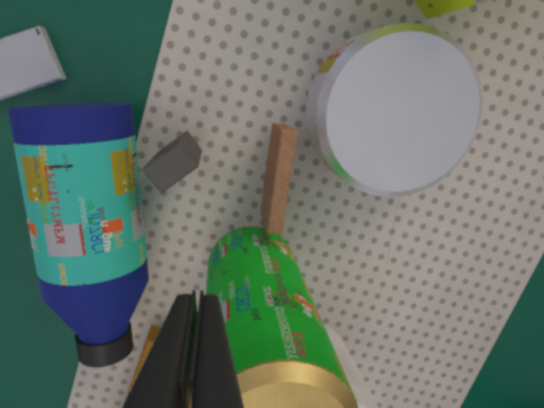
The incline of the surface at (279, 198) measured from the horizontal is 1 degree.
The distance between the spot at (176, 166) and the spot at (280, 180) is 2.0 inches.
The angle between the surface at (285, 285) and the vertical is 0 degrees.
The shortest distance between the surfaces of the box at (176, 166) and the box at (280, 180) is 1.5 inches.
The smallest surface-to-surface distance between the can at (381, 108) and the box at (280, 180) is 0.4 inches.
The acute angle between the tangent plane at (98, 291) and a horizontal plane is 18 degrees.
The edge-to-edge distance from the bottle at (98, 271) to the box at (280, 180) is 2.5 inches.
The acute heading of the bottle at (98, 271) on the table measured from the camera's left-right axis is 90 degrees.
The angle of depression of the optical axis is 72 degrees.
